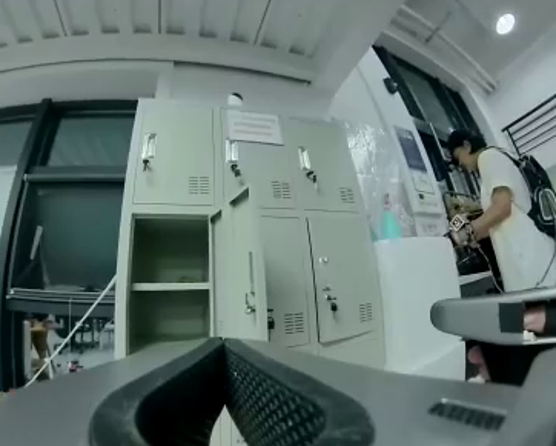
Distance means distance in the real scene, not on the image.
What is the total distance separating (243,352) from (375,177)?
1.20 metres

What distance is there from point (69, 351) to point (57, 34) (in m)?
2.45

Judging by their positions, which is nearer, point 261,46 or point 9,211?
point 9,211

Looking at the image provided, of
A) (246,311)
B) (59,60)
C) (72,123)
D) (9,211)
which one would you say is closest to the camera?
(246,311)

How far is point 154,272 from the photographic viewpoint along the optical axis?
3.054ft

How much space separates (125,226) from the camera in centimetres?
58.1

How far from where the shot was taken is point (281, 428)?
0.07m

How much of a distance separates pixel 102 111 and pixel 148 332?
1738 millimetres

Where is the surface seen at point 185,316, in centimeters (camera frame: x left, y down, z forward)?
(40.3, 42.4, 93.7)

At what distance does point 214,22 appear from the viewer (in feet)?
4.49

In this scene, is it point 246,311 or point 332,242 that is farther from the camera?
point 332,242

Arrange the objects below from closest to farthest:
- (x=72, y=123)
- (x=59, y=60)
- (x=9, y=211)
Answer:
(x=9, y=211) → (x=59, y=60) → (x=72, y=123)

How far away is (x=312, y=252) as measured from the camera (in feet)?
2.65

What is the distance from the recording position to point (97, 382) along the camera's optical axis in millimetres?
53

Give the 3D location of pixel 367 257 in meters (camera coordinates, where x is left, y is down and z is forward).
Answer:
(-0.352, 0.132, 0.904)

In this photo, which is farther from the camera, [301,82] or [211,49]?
[301,82]

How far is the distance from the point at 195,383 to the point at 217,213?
646 millimetres

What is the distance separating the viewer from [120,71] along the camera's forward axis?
123.0 cm

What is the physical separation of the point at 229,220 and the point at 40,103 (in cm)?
200.3

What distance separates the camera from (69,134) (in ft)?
4.31

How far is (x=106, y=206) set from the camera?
1.27 m

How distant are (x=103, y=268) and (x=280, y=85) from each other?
1912 mm

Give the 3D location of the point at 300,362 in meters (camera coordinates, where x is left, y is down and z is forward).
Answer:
(-0.011, 0.056, 0.087)
